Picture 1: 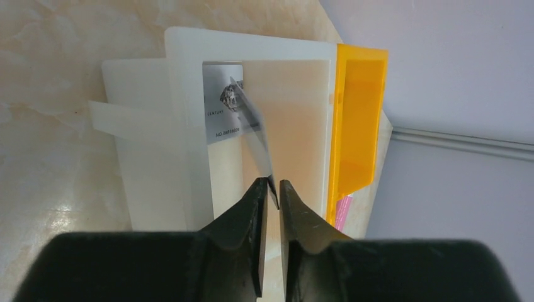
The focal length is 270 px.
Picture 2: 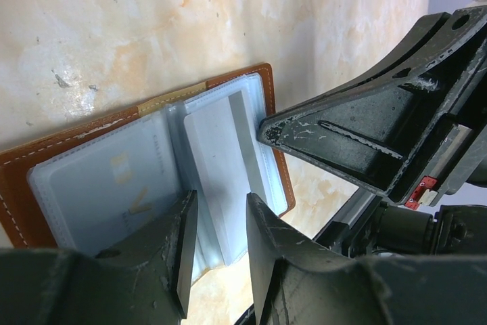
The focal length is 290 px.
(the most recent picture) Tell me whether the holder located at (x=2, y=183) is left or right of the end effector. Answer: For the holder located at (x=2, y=183), it's left.
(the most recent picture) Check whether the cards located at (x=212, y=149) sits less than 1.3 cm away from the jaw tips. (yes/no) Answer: no
